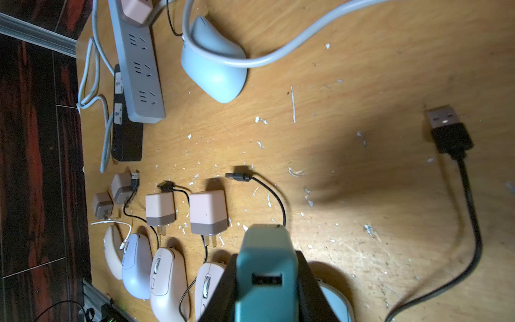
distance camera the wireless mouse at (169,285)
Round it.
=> 25 cm.
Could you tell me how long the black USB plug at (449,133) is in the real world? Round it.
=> 3 cm.
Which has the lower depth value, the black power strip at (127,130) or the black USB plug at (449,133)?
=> The black USB plug.
